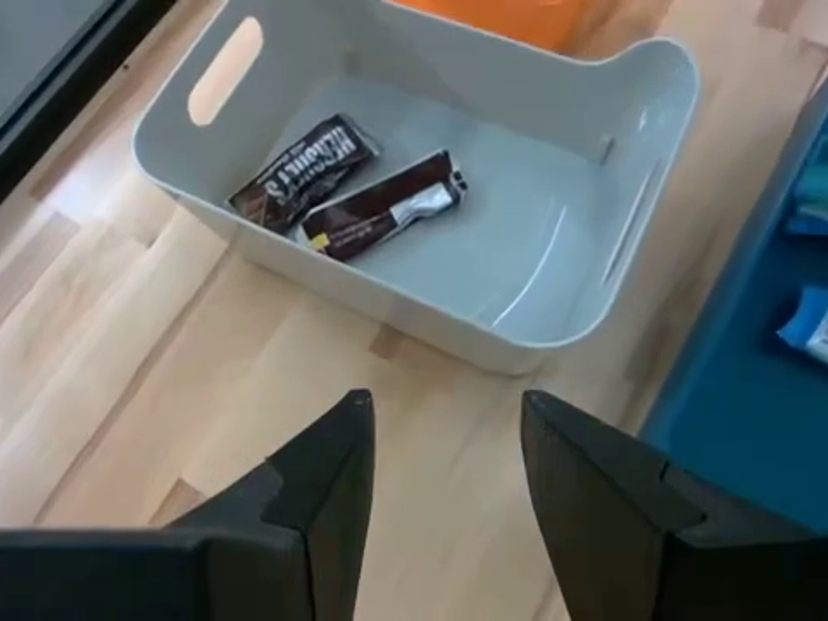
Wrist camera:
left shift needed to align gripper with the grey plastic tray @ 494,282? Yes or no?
no

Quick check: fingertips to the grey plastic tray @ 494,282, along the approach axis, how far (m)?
0.161 m

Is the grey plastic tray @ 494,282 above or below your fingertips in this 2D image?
above

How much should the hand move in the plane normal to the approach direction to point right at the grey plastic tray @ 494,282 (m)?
0.035 m to the right and 0.021 m down

